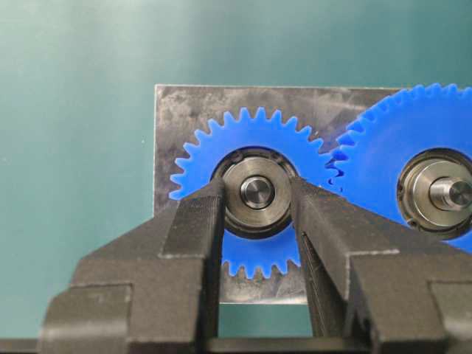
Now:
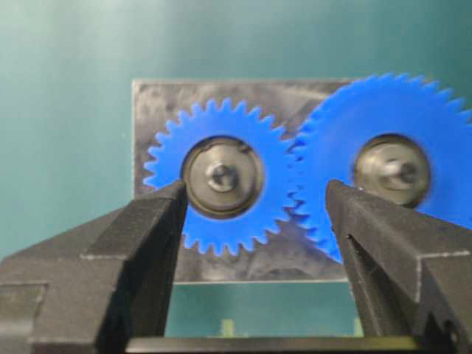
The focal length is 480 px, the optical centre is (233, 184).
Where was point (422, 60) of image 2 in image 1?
[462, 68]
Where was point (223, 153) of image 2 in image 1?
[257, 166]
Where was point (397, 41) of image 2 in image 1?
[436, 47]
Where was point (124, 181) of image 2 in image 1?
[142, 191]
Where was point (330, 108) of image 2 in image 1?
[374, 119]
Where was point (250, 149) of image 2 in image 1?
[286, 162]
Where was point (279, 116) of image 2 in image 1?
[314, 127]
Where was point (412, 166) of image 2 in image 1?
[466, 185]
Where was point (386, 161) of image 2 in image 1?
[436, 178]
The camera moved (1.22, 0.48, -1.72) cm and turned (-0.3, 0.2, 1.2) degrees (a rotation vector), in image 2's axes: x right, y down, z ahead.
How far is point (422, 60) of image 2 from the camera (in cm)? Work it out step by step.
Same point in image 1: (462, 68)
Lens distortion: small
Without the rotation = (462, 68) rotated by (0.3, -0.2, -1.2) degrees = (458, 61)
Shift in x = 458 - 422 = 36 px
Pixels from centre = 458 - 233 = 225 px
Depth = (focal length * move right - pixels from centre * move ahead) / shift = (480 * 1.22 - 225 * (-1.72)) / 36 = (585.6 - (-387)) / 36 = 972.6 / 36 = 27.0 cm
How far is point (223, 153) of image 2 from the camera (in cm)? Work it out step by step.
Same point in image 1: (257, 166)
Lens distortion: small
Without the rotation = (257, 166) rotated by (0.3, -0.2, -1.2) degrees = (255, 163)
Shift in x = 255 - 223 = 32 px
Pixels from centre = 255 - 233 = 22 px
Depth = (focal length * move right - pixels from centre * move ahead) / shift = (480 * 1.22 - 22 * (-1.72)) / 32 = (585.6 - (-37.84)) / 32 = 623.44 / 32 = 19.5 cm
